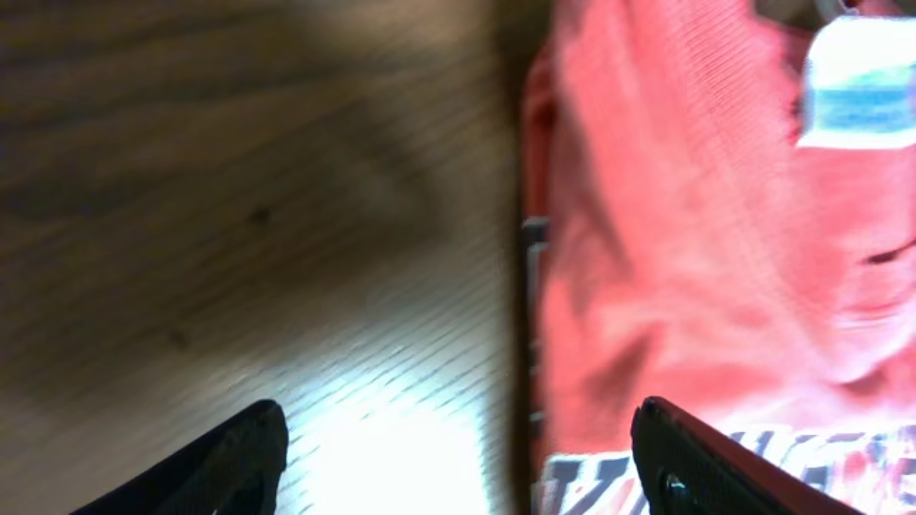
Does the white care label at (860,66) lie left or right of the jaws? right
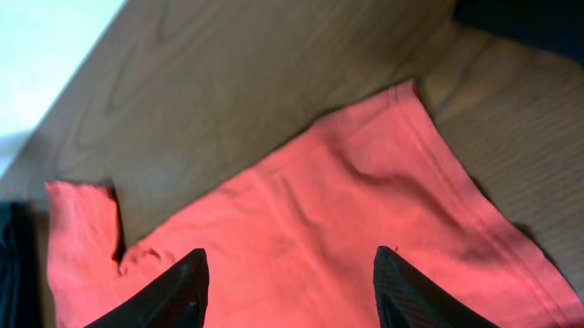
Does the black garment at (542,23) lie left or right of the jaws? right
